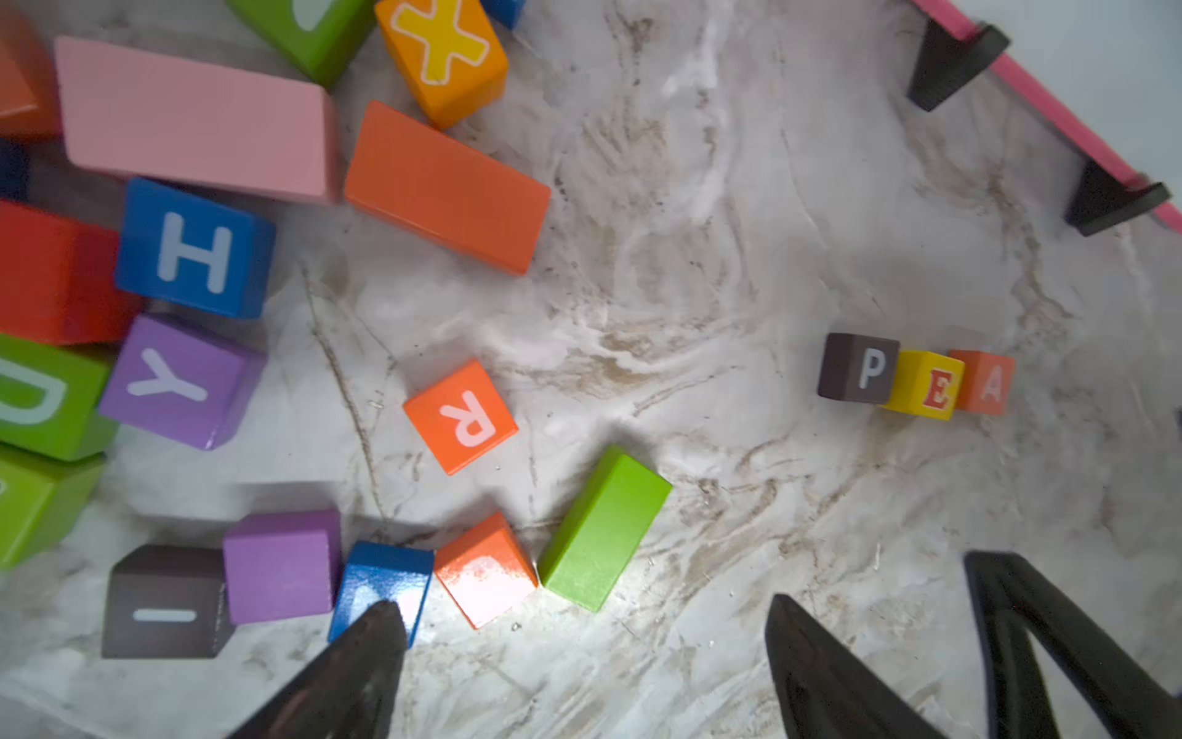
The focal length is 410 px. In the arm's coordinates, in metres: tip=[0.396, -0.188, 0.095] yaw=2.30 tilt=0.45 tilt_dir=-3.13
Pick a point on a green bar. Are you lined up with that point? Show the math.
Green bar: pixel (604, 526)
Where the gripper would land: (525, 484)
Offset right in the picture ≈ 0.028 m
Offset up in the picture ≈ -0.015 m
Picture right, in the arm's axes = (cos(yaw), sin(yaw)) = (cos(2.30), sin(2.30)) = (-0.666, 0.746)
Picture up, in the arm's axes = (-sin(yaw), cos(yaw)) = (-0.746, -0.666)
Move = offset right * picture right + offset up * picture up = 0.028 * (-0.666, 0.746) + (-0.015) * (-0.746, -0.666) = (-0.007, 0.031) m
Target = tip + move = (0.396, -0.188) + (-0.007, 0.031) = (0.389, -0.157) m
Length of the move = sqrt((-0.007)^2 + 0.031^2) = 0.032 m
Lined up (within 0.02 m)? 0.032 >= 0.02, so no
